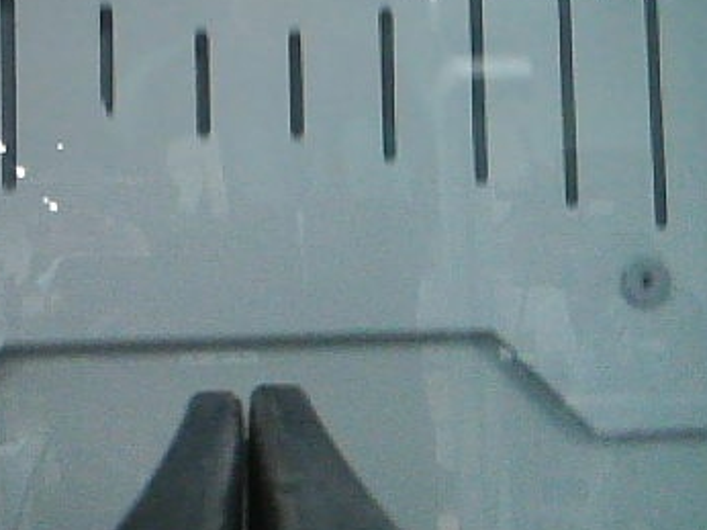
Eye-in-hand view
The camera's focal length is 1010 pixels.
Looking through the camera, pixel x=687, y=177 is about 114.6 cm away.
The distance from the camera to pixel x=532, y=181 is 110.7 cm.
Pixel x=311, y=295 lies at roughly 105.1 cm from the camera.
